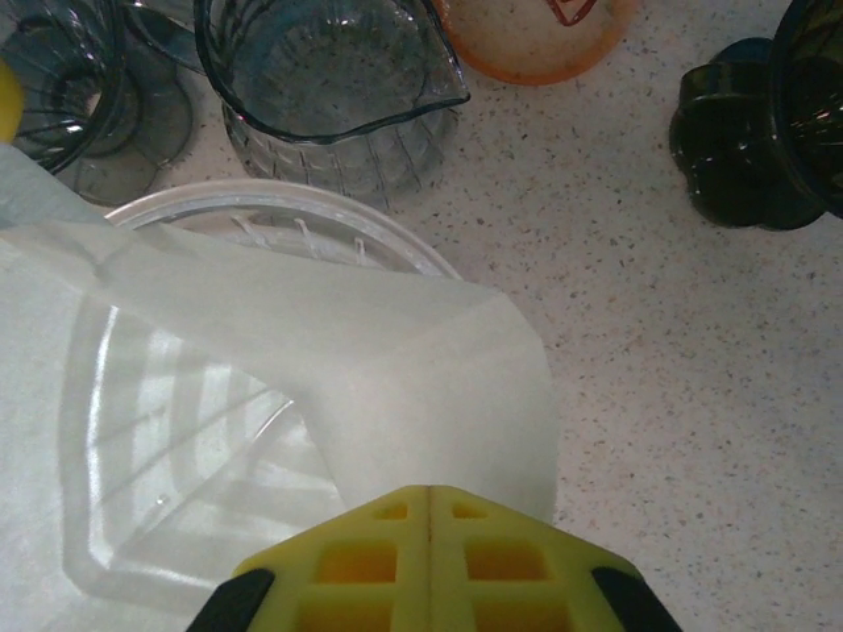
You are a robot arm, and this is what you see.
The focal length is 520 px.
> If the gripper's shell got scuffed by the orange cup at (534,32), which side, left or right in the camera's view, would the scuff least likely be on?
left
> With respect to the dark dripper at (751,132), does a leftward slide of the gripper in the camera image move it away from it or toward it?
away from it
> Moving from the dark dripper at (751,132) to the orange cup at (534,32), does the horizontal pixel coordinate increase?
no
